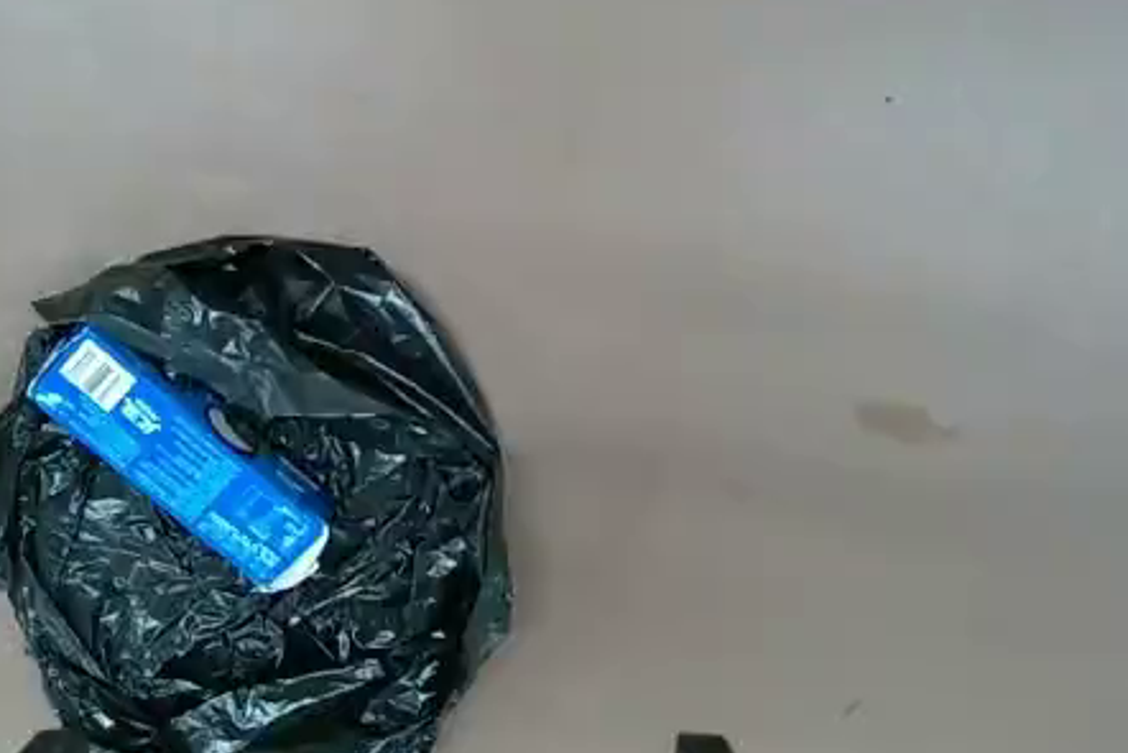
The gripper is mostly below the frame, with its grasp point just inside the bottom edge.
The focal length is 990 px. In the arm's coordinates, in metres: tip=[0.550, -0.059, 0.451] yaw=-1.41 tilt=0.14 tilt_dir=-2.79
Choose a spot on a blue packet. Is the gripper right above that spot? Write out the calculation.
Blue packet: pixel (251, 509)
Where the gripper would land: (419, 321)
Gap right in the image ≈ -0.097 m
Gap up in the image ≈ -0.102 m
Image right, in the arm's axes = (cos(yaw), sin(yaw)) = (cos(-1.41), sin(-1.41)) = (0.160, -0.987)
Image up, in the arm's axes = (-sin(yaw), cos(yaw)) = (0.987, 0.160)
Move = gap right × image right + gap up × image up = -0.097 × (0.160, -0.987) + (-0.102) × (0.987, 0.160) = (-0.116, 0.079) m
Target = tip + move = (0.550, -0.059) + (-0.116, 0.079) = (0.434, 0.020) m
Distance to move = √((-0.116)² + 0.079²) = 0.140 m
Lined up (within 0.02 m)? 0.140 ≥ 0.02, so no
